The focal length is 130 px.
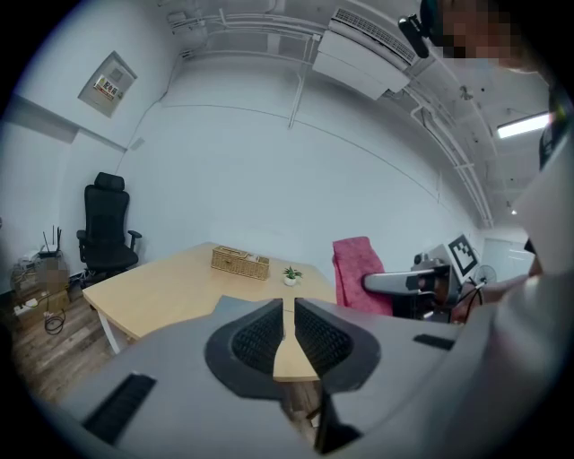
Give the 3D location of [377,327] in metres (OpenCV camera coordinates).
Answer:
(0.047, 0.052, 0.054)

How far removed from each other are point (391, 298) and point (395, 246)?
1740mm

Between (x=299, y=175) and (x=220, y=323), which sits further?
(x=299, y=175)

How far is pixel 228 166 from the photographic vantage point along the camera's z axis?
3.902ft

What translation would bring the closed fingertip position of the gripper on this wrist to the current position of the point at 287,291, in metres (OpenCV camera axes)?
(-0.007, 0.250, 0.515)

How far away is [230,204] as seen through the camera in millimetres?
1212

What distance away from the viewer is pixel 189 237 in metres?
1.180

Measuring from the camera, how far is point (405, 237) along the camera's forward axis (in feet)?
4.710

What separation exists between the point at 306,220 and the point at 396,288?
3.802 feet

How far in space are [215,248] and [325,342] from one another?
71.8cm

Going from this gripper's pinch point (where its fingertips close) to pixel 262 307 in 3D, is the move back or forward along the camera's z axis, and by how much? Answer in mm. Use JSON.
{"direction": "back", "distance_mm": 23}

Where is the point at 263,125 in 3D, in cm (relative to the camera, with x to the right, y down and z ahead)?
(-25.1, -109.3, 119.7)

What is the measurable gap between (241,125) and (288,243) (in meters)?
1.326

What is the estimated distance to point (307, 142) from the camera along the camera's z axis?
4.119 feet

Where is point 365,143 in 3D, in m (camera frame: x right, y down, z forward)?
(0.943, -1.042, 1.331)

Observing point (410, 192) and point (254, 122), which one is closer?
point (254, 122)

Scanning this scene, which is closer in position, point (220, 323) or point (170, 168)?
point (220, 323)

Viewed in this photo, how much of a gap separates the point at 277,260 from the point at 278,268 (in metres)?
0.204

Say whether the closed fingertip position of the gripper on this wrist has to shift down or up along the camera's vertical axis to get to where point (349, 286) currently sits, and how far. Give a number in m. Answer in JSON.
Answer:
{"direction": "down", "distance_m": 0.026}

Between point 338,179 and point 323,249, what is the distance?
74.5cm

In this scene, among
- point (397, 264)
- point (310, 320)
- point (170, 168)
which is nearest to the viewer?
point (310, 320)

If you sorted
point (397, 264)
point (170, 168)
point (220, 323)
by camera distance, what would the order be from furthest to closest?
point (397, 264), point (170, 168), point (220, 323)

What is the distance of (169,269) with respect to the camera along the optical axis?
18.48 inches

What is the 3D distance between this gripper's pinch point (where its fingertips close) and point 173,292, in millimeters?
485

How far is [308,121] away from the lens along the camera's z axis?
4.075 feet

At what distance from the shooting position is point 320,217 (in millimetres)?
1302

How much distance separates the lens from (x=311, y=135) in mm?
1256
